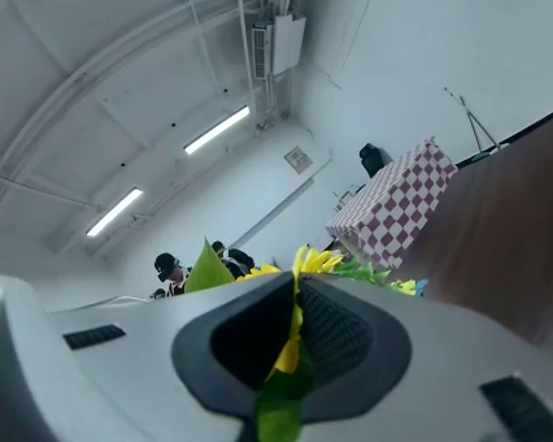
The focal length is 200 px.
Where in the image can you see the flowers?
[292, 339]

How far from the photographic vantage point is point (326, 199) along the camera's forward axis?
406.8 cm

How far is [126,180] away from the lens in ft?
9.221

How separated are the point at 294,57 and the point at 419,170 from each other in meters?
2.359

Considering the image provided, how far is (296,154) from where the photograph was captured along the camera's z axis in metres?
4.034

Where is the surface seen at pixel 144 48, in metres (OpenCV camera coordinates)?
(-1.417, -1.635, 1.324)

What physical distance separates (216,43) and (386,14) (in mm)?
2059

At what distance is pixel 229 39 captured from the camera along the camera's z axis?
1879 millimetres

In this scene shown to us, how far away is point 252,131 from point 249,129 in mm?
88

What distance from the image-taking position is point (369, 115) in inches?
90.16

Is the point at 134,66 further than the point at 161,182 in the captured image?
No

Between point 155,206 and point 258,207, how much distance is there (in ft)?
6.800

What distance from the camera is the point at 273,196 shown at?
397.8 centimetres

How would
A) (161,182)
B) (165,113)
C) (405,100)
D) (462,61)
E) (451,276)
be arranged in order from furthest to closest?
(161,182) → (165,113) → (405,100) → (462,61) → (451,276)

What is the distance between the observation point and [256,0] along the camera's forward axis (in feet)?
4.348

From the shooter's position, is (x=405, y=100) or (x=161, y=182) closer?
(x=405, y=100)

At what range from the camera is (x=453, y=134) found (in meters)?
1.492

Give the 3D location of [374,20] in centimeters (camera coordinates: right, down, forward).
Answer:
(96.6, -196.0, 116.5)
